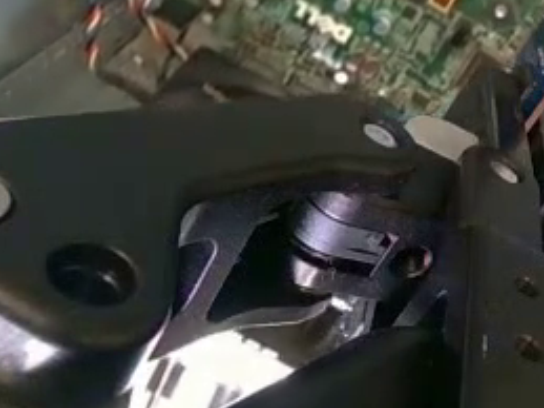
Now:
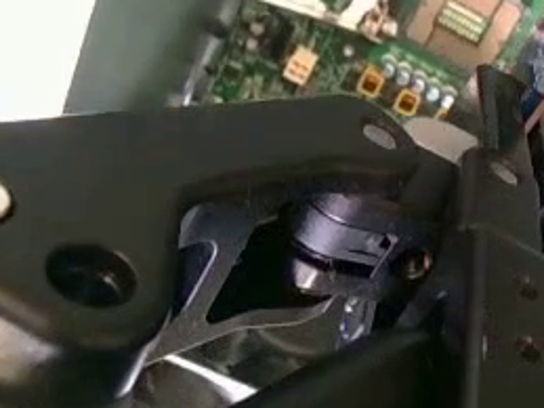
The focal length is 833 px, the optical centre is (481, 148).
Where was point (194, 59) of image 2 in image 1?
out of view
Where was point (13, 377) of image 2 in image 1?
on the gripper
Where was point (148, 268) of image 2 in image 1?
on the gripper
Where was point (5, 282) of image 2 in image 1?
on the gripper
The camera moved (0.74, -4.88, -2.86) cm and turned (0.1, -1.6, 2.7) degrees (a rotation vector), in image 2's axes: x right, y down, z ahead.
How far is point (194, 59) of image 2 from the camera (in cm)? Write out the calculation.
In image 1: out of view, so can't triangulate
Depth ~ 37.0 cm
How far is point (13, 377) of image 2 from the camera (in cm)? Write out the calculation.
In image 1: it moves with the camera, so can't triangulate
Depth ~ 6.6 cm
